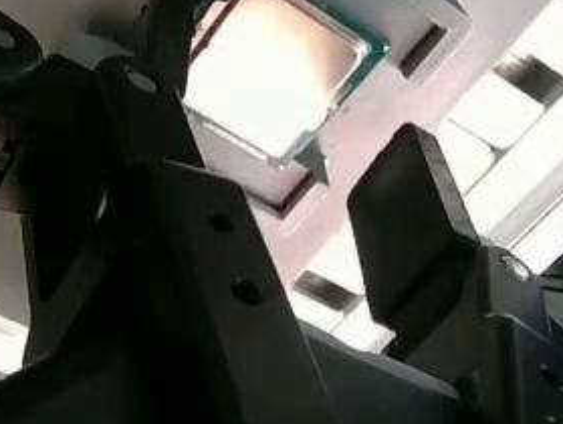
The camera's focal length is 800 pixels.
Camera-to-spot at (x=235, y=358) range?
In this image, the depth of the spot at (x=235, y=358) is roughly 7.5 cm.

How far does the camera sit from the spot at (x=370, y=172)?
The camera's distance to the spot at (x=370, y=172) comes out to 15.6 cm.

Distance of the spot at (x=281, y=5) from camera < 7 cm? (yes/no)
no

Quick sanity check: the spot at (x=545, y=368) more than 5.5 cm out from the camera? (yes/no)
yes

